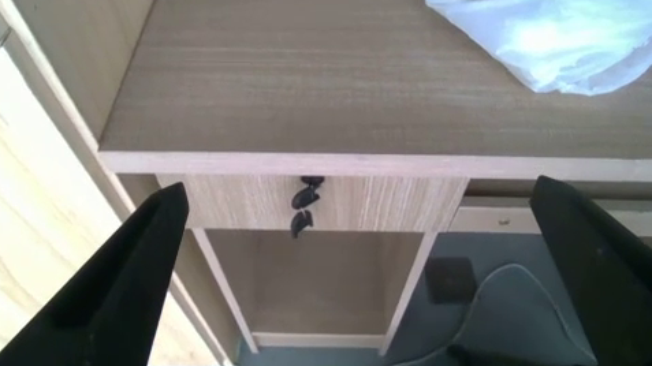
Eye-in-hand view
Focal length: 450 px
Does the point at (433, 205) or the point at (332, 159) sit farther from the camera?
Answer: the point at (433, 205)
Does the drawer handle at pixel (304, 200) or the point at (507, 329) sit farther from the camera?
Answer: the point at (507, 329)
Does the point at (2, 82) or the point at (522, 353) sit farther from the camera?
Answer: the point at (522, 353)
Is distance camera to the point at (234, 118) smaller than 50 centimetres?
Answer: yes
